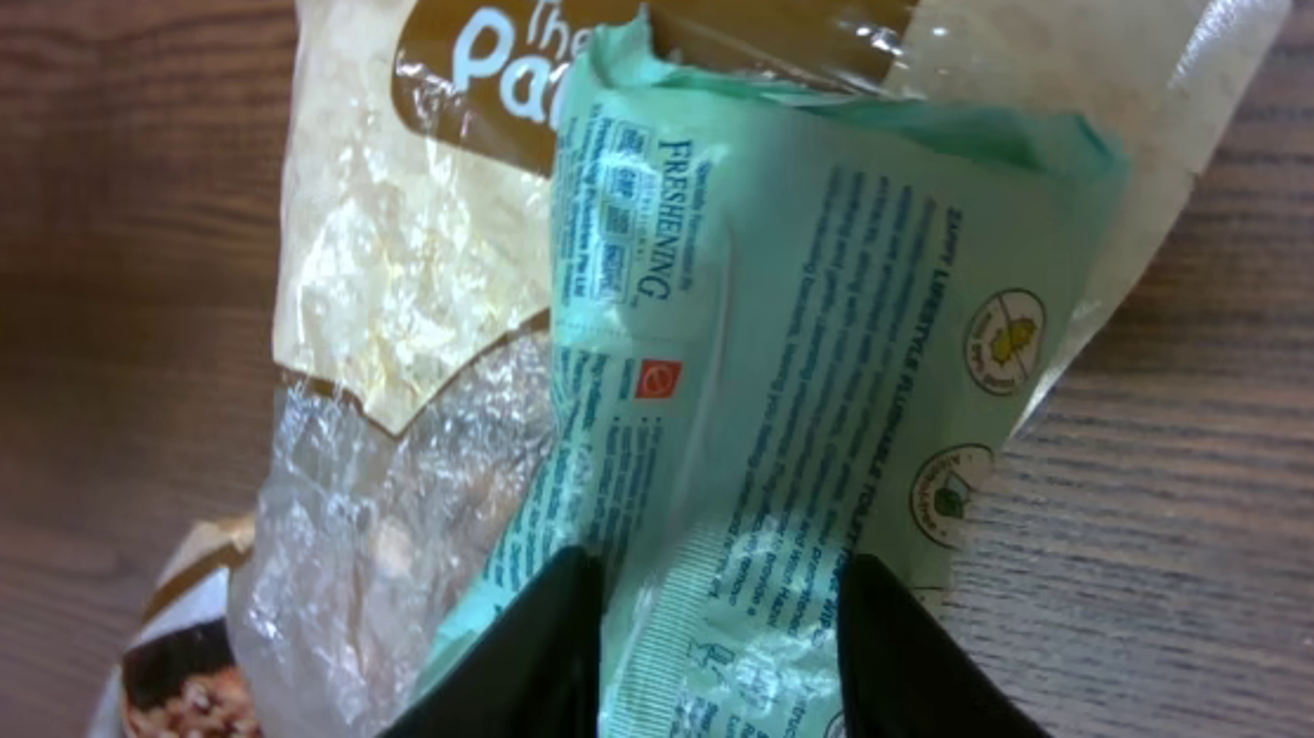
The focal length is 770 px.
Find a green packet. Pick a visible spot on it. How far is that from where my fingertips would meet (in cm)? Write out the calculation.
Where the fingertips would meet: at (737, 591), depth ~ 9.5 cm
Green packet: at (826, 246), depth ~ 8.7 cm
Ahead = object depth - fingertip depth = 8.7 - 9.5 = -0.8 cm
Right of the fingertips ~ 1.0 cm
Down from the fingertips ~ -4.2 cm
Distance = sqrt(ahead**2 + right**2 + down**2) = sqrt((-0.8)**2 + 1.0**2 + (-4.2)**2) = 4.4 cm
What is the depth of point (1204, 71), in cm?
10.4
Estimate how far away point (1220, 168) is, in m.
0.11
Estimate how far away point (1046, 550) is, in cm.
12.8
